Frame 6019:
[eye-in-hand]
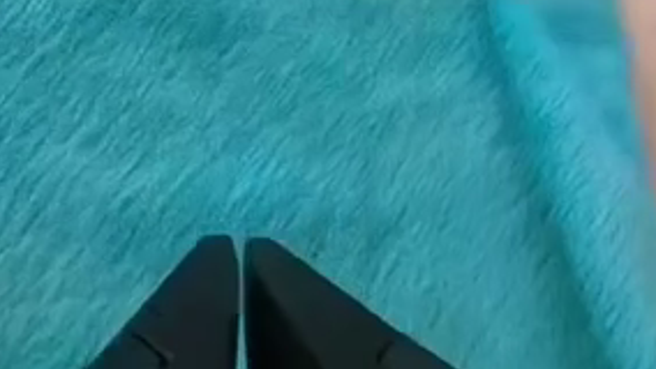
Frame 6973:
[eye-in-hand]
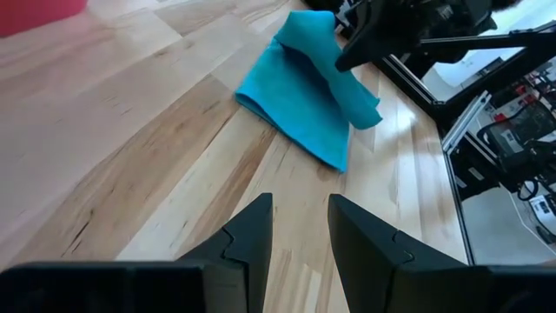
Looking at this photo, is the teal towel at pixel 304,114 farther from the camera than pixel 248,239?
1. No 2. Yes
2. Yes

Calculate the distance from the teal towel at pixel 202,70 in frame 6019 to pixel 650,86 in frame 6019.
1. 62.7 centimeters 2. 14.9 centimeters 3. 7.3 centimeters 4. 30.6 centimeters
2. 14.9 centimeters

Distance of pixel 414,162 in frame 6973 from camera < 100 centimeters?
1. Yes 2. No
1. Yes

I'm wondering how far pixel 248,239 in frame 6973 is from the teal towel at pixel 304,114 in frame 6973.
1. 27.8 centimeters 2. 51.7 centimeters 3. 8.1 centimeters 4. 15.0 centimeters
1. 27.8 centimeters

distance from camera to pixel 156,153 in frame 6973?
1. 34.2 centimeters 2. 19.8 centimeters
2. 19.8 centimeters

